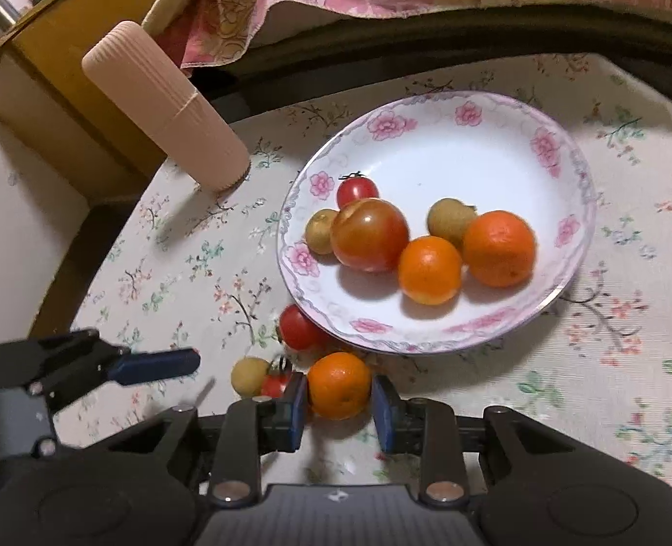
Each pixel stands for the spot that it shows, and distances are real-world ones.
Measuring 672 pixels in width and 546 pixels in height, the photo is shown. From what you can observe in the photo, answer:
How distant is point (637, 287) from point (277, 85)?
32.0 cm

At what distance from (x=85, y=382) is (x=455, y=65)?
31.1 centimetres

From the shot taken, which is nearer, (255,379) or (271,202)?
(255,379)

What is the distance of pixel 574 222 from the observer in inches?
5.77

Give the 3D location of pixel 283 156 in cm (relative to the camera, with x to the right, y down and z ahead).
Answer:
(-4.8, -10.9, 32.5)

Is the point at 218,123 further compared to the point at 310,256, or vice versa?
the point at 218,123

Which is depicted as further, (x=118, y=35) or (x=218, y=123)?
(x=218, y=123)

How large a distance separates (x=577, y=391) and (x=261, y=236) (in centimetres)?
23.9

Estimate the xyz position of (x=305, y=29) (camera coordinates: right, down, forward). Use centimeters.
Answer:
(-2.7, -21.7, 27.0)

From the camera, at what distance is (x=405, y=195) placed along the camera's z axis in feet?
0.747

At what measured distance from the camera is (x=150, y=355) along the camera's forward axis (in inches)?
7.22

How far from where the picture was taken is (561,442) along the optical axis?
0.064 meters

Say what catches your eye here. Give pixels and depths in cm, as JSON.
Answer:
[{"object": "small orange", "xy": [339, 384], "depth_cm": 13.4}, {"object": "tall ribbed pink cylinder", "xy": [163, 106], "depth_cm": 24.6}, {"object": "white flowered plate", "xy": [480, 155], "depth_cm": 21.4}, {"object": "wooden cabinet", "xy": [56, 102], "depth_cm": 48.9}]

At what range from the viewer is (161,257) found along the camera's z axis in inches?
12.94

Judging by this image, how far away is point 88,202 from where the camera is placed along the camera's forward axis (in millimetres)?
951

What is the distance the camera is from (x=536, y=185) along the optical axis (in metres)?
0.182

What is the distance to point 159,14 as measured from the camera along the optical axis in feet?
0.851

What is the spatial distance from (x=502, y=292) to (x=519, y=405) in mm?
55
